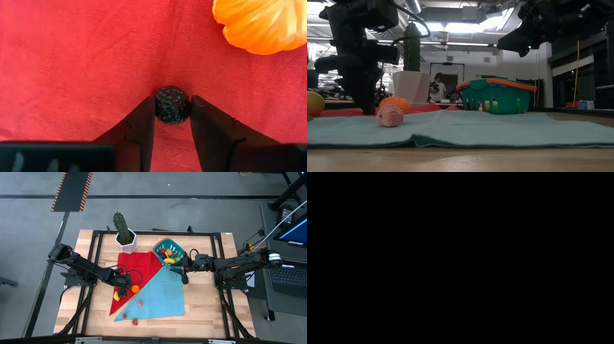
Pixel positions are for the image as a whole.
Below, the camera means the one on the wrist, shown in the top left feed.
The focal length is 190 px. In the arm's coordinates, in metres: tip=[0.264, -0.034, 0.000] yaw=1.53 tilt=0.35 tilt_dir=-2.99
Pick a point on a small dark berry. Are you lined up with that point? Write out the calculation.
Small dark berry: pixel (171, 104)
Spot straight below the gripper: (167, 103)
Offset right in the picture ≈ 0.002 m
Offset up in the picture ≈ 0.002 m
Picture right, in the arm's axes = (cos(yaw), sin(yaw)) = (cos(1.53), sin(1.53)) = (0.041, 0.999)
Picture up, in the arm's axes = (-sin(yaw), cos(yaw)) = (-0.999, 0.041)
Move = offset right × picture right + offset up × picture up = 0.002 × (0.041, 0.999) + 0.002 × (-0.999, 0.041) = (-0.002, 0.002) m
New position = tip + move = (0.264, -0.034) + (-0.002, 0.002) = (0.262, -0.032) m
Length of the move = √((-0.002)² + 0.002²) = 0.003 m
Lined up (within 0.02 m)? 0.003 < 0.02, so yes
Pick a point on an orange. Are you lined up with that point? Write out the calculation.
Orange: pixel (274, 7)
Spot straight below the gripper: (167, 103)
Offset right in the picture ≈ 0.042 m
Offset up in the picture ≈ 0.045 m
Picture right, in the arm's axes = (cos(yaw), sin(yaw)) = (cos(1.53), sin(1.53)) = (0.041, 0.999)
Picture up, in the arm's axes = (-sin(yaw), cos(yaw)) = (-0.999, 0.041)
Move = offset right × picture right + offset up × picture up = 0.042 × (0.041, 0.999) + 0.045 × (-0.999, 0.041) = (-0.043, 0.044) m
New position = tip + move = (0.264, -0.034) + (-0.043, 0.044) = (0.221, 0.010) m
Length of the move = √((-0.043)² + 0.044²) = 0.062 m
Lined up (within 0.02 m)? 0.062 ≥ 0.02, so no
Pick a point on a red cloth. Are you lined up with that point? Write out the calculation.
Red cloth: pixel (69, 53)
Spot straight below the gripper: (167, 103)
Offset right in the picture ≈ -0.061 m
Offset up in the picture ≈ 0.032 m
Picture right, in the arm's axes = (cos(yaw), sin(yaw)) = (cos(1.53), sin(1.53)) = (0.041, 0.999)
Picture up, in the arm's axes = (-sin(yaw), cos(yaw)) = (-0.999, 0.041)
Move = offset right × picture right + offset up × picture up = -0.061 × (0.041, 0.999) + 0.032 × (-0.999, 0.041) = (-0.034, -0.060) m
New position = tip + move = (0.264, -0.034) + (-0.034, -0.060) = (0.230, -0.094) m
Length of the move = √((-0.034)² + (-0.060)²) = 0.069 m
Lined up (within 0.02 m)? 0.069 ≥ 0.02, so no
